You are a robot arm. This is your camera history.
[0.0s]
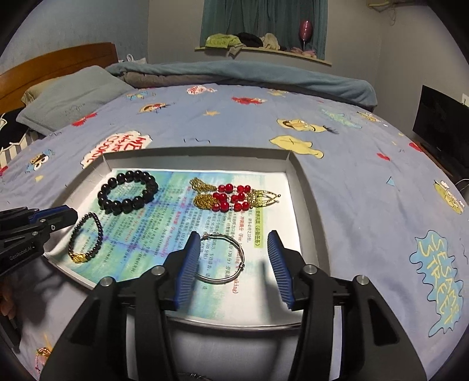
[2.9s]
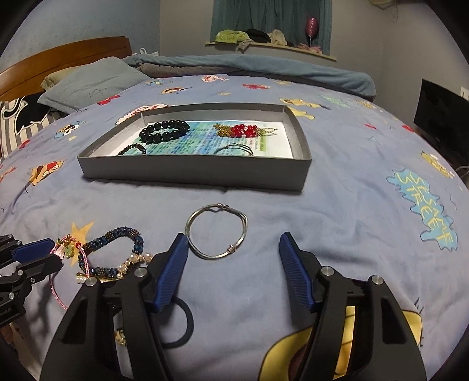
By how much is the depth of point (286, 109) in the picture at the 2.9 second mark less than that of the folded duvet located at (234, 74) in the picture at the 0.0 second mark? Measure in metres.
0.596

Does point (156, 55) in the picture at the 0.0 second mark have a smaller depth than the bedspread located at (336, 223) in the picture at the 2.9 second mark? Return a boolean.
false

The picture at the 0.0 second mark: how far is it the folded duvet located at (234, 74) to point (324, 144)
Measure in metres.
0.815

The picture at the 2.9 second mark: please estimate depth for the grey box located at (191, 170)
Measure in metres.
0.166

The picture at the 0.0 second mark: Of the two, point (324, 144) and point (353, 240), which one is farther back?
point (324, 144)

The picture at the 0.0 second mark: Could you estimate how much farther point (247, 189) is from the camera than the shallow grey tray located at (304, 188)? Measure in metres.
0.037

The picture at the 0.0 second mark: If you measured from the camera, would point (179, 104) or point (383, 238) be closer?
point (383, 238)

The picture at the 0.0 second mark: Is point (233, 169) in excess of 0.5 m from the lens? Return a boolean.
false

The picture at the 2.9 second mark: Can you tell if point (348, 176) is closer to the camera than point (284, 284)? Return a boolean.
false

